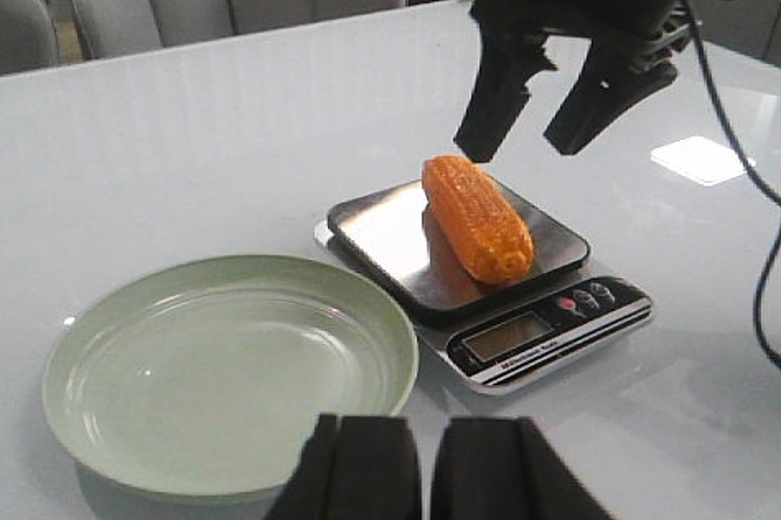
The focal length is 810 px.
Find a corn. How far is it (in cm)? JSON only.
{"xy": [486, 234], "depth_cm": 47.2}
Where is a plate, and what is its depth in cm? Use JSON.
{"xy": [187, 387], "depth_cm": 44.8}
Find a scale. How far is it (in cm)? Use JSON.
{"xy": [501, 336], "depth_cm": 47.3}
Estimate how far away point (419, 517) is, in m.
0.095
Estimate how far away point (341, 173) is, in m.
0.680
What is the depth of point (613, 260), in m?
0.588
